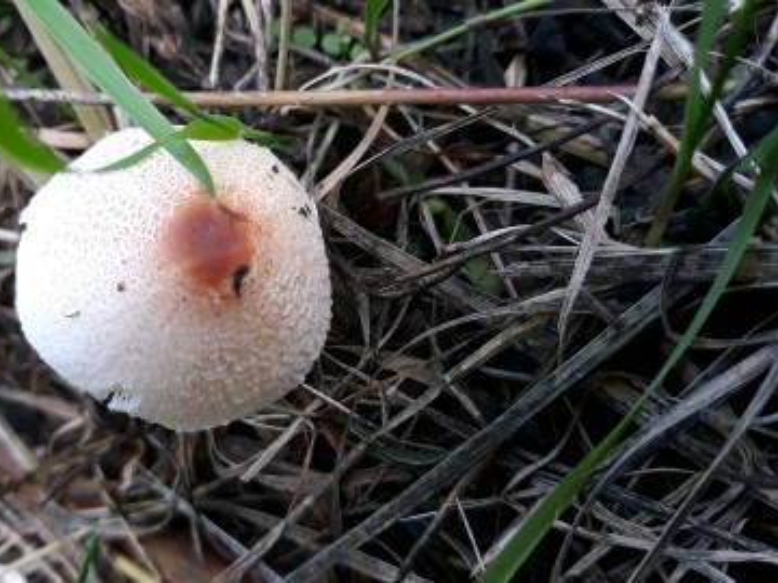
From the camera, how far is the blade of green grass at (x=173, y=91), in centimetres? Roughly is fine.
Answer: roughly 23 centimetres
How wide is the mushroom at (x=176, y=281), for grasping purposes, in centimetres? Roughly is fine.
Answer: roughly 4 centimetres
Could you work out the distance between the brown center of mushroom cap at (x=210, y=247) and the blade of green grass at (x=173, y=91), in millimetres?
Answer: roughly 23 millimetres
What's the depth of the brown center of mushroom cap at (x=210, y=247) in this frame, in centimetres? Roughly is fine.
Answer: roughly 22 centimetres
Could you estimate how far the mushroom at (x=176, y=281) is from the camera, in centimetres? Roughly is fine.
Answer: roughly 22 centimetres
